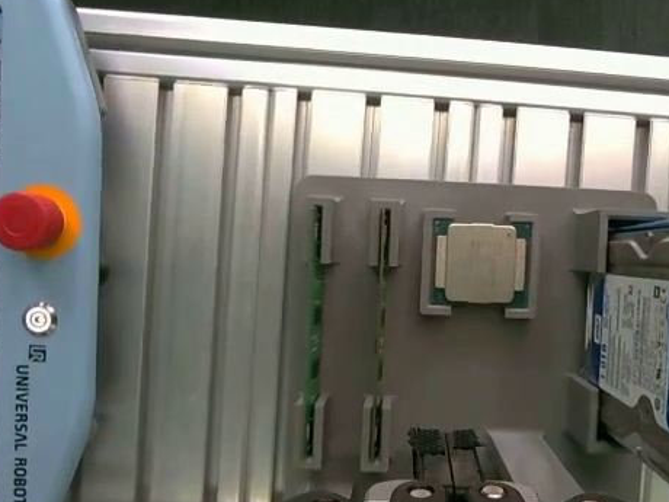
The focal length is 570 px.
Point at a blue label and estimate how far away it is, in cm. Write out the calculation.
Location: (661, 355)
Opposite edges: (636, 406), (648, 278)
Span in the image = √((648 - 636)² + (406 - 278)²) = 129 px
Real span ≈ 5.7 cm
Distance from the camera = focal length · real span / span in the image = 570 · 5.7 / 129 = 25.2 cm
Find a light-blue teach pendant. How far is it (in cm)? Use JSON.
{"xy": [15, 261], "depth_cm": 28.9}
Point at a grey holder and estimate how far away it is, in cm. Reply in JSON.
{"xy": [525, 377], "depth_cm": 33.1}
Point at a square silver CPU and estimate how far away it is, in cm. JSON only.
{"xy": [480, 264], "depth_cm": 31.4}
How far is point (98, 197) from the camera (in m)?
0.296
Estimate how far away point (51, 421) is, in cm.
29.4
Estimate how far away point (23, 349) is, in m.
0.292
